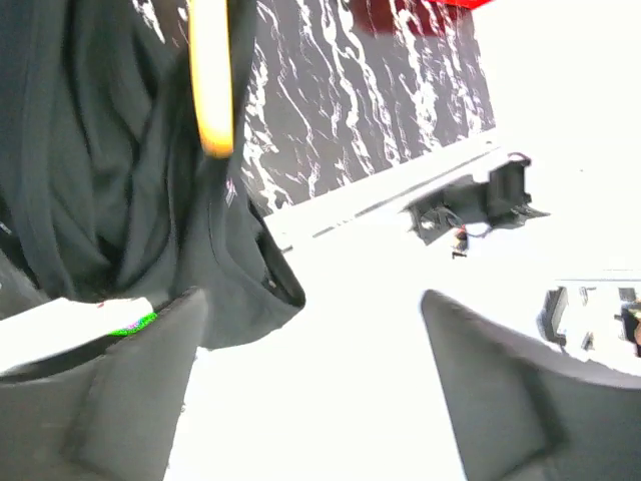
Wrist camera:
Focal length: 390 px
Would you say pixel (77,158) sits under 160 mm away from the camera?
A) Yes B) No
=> B
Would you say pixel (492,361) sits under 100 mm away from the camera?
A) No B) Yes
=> B
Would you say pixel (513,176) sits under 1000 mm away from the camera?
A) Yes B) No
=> A
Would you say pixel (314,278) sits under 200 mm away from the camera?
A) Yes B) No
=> B
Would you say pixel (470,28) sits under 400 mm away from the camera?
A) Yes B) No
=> B
